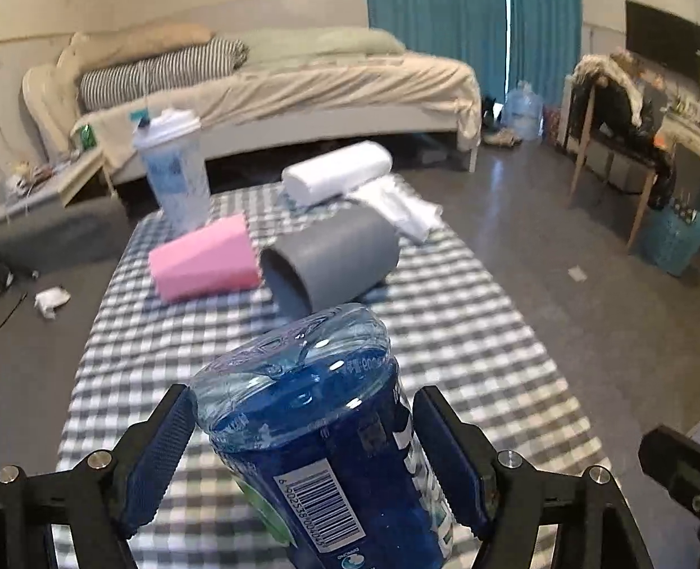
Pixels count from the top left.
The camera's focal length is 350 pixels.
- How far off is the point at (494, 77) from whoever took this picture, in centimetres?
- It's roughly 293.7 cm from the lens.
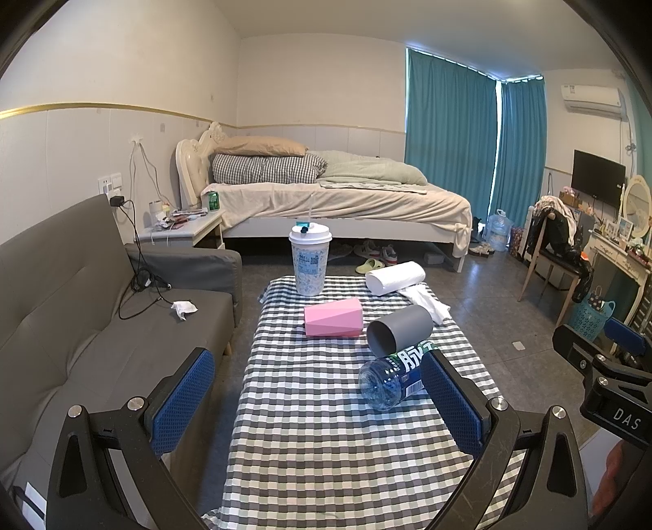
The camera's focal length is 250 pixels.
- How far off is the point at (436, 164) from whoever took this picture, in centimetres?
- It's roughly 284.3 cm from the lens.
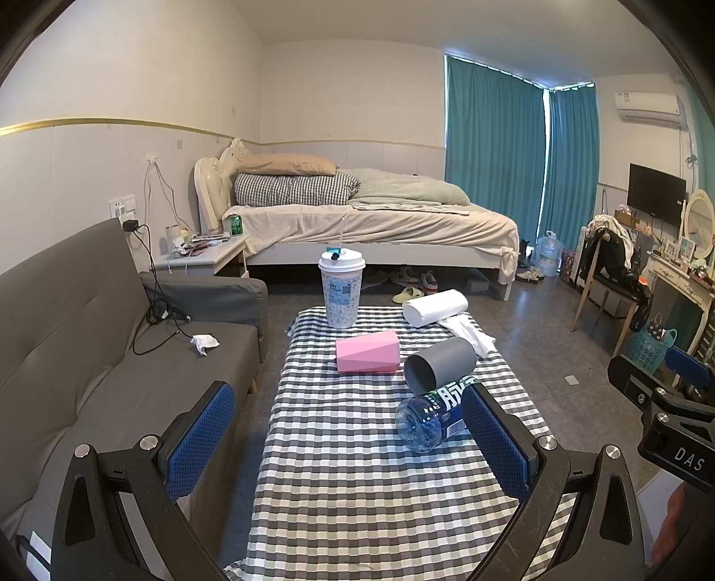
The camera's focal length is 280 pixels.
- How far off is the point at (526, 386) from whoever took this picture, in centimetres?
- It's roughly 103.8 cm from the lens.
